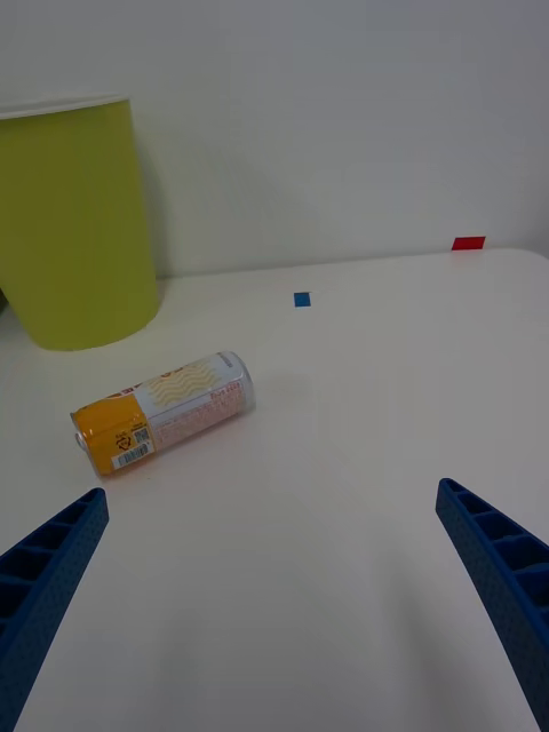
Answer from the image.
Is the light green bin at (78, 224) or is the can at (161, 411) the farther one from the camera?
light green bin
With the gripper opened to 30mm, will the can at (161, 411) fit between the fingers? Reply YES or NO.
NO
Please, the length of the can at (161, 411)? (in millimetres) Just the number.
132
